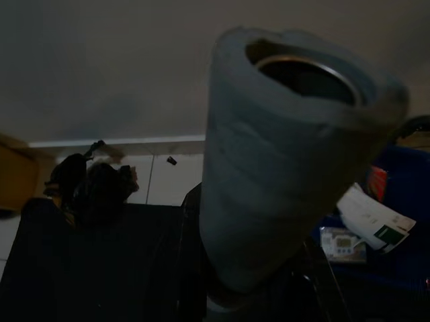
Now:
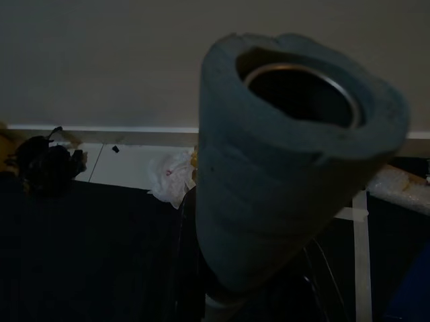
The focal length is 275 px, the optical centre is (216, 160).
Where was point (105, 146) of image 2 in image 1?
[157, 158]
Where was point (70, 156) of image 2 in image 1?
[119, 174]
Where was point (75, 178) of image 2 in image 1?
[128, 201]
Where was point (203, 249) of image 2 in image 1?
on the gripper
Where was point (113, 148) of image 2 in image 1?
[169, 160]
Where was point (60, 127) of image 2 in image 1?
[101, 141]
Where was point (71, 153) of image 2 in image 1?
[118, 171]
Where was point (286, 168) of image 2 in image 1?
on the gripper
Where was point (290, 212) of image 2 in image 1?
on the gripper
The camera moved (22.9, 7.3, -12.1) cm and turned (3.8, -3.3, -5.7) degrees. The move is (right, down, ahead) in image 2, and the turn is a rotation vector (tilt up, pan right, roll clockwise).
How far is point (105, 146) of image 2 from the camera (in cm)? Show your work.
In image 1: (157, 158)
Lens distortion: small
With the camera's turn undone = (157, 158) rotated by (-3.8, 3.3, 5.7) degrees = (173, 171)
Shift in x = 173 - 105 = 68 px
Pixels from centre = 173 - 216 = -43 px
Depth = (focal length * move right - pixels from centre * move ahead) / shift = (275 * 22.9 - (-43) * (-12.1)) / 68 = (6297.5 - 520.3) / 68 = 5777.2 / 68 = 85.0 cm
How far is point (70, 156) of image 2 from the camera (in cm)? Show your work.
In image 1: (119, 174)
Lens distortion: small
With the camera's turn undone = (119, 174) rotated by (-3.8, 3.3, 5.7) degrees = (134, 183)
Shift in x = 134 - 70 = 64 px
Pixels from centre = 134 - 216 = -82 px
Depth = (focal length * move right - pixels from centre * move ahead) / shift = (275 * 22.9 - (-82) * (-12.1)) / 64 = (6297.5 - 992.2) / 64 = 5305.3 / 64 = 82.9 cm
